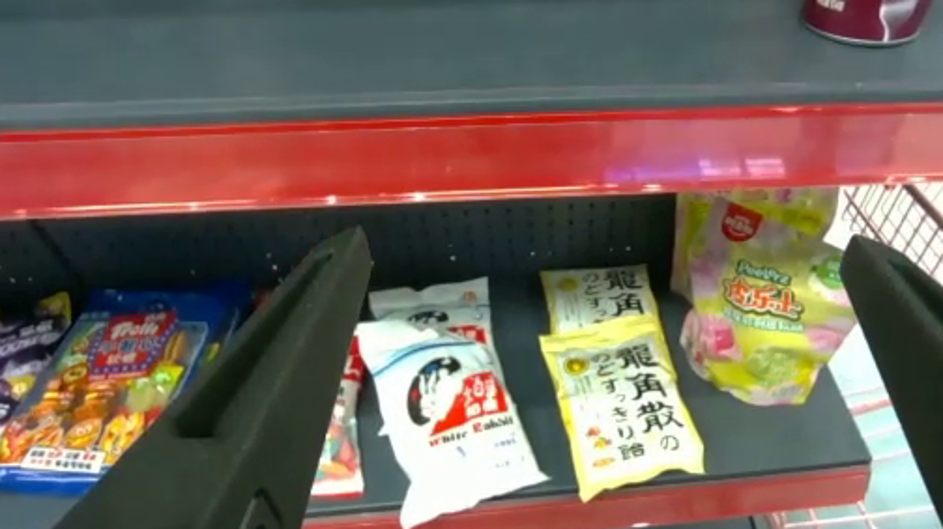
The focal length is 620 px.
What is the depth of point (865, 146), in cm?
29.9
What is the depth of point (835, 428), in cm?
61.7
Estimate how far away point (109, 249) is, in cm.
66.4
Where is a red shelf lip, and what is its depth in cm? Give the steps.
Location: (391, 159)
Opposite edges: (560, 112), (563, 196)
Size in the image = sqrt((563 - 560)**2 + (196 - 112)**2) = 84 px
Real size ~ 3.9 cm
Depth = focal length * real size / size in the image = 620 * 3.9 / 84 = 28.8 cm
